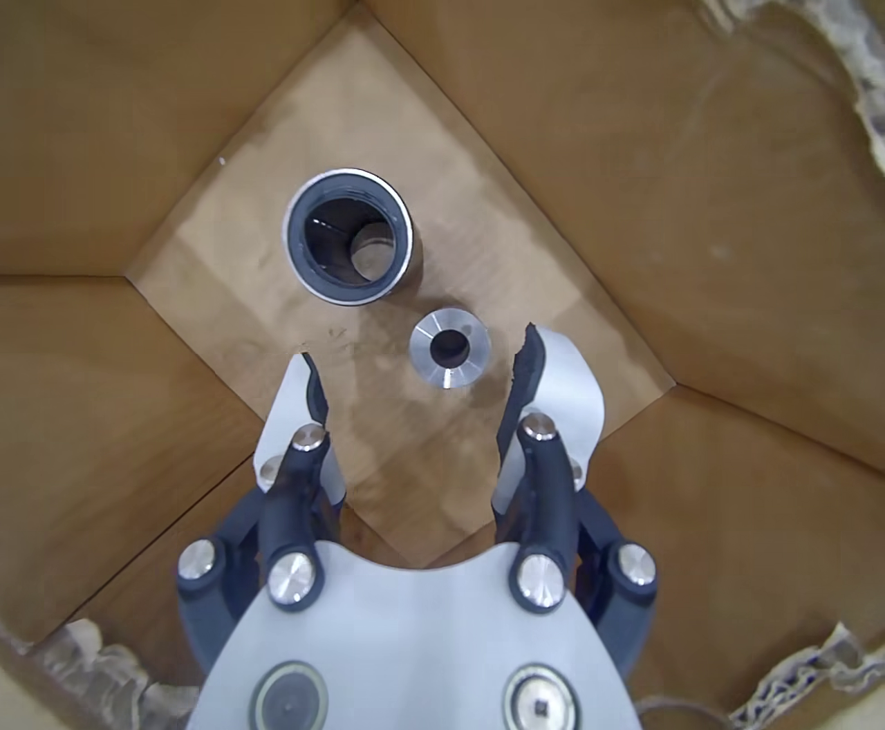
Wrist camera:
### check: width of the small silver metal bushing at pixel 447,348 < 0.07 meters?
yes

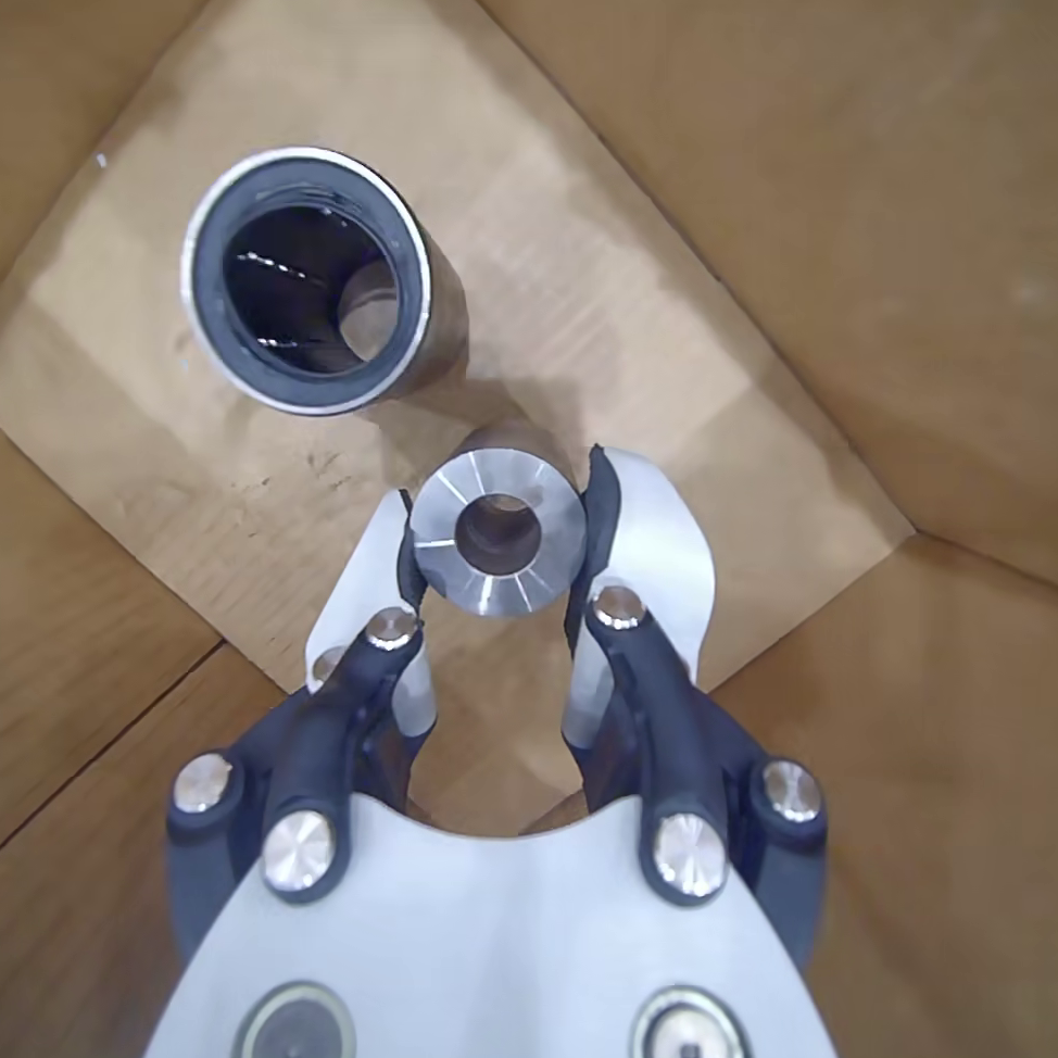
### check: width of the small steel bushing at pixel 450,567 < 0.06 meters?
yes

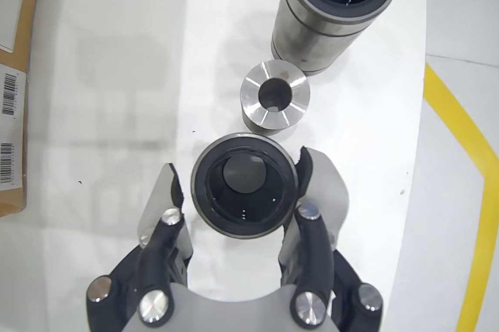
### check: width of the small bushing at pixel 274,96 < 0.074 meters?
yes

